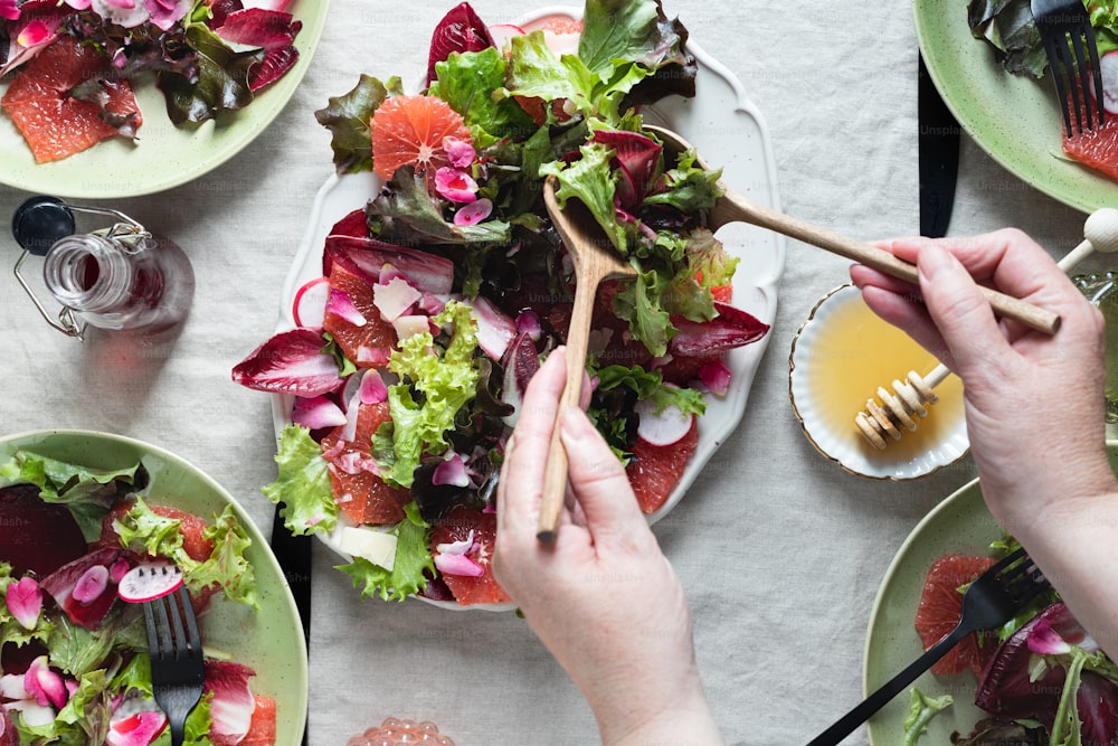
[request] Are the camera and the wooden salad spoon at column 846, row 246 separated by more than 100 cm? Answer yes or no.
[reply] No.
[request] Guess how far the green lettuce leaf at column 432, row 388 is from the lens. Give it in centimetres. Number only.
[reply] 87.7
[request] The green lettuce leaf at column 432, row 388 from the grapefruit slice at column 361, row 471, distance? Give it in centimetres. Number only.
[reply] 8.3
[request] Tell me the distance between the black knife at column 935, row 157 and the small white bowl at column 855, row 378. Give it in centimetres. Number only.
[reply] 16.2
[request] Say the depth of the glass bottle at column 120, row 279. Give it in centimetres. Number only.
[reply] 91.8
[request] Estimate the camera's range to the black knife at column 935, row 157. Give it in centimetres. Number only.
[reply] 96.9
